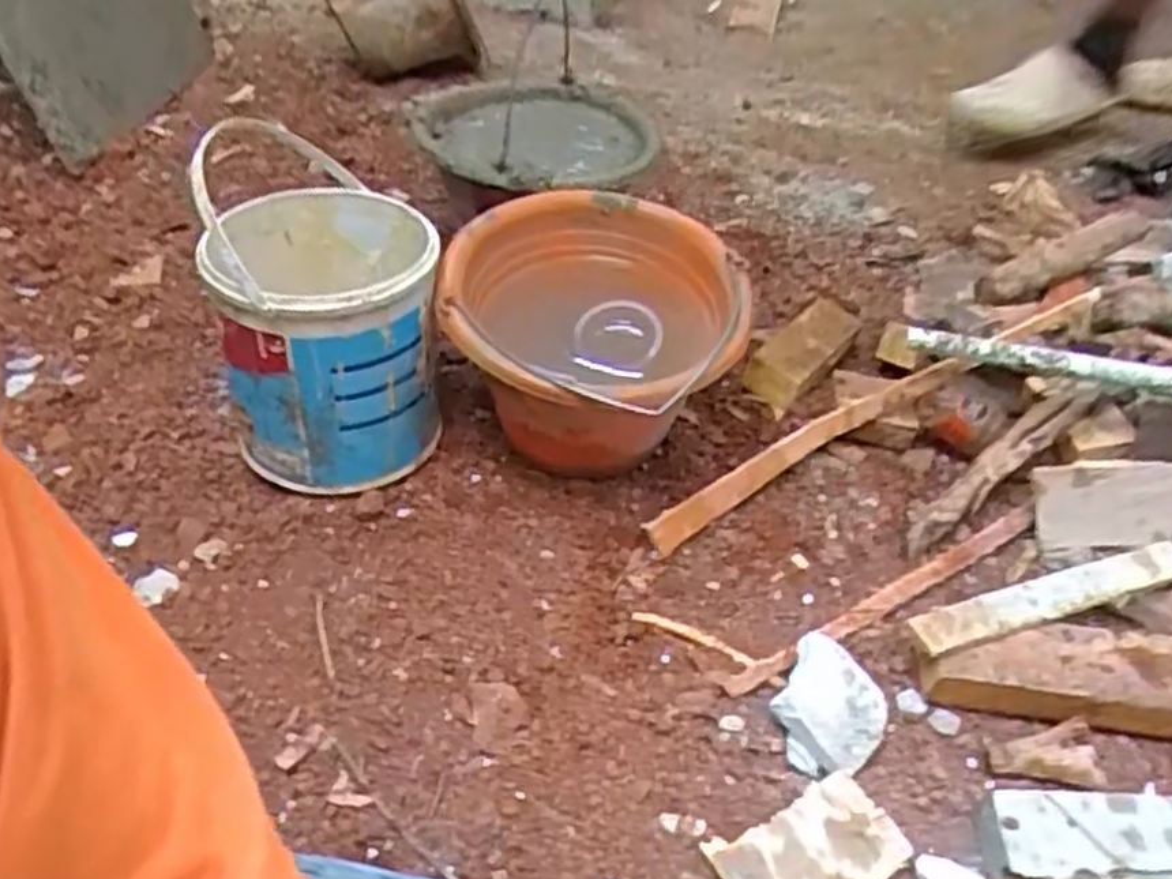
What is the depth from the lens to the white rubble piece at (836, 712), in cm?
69.1
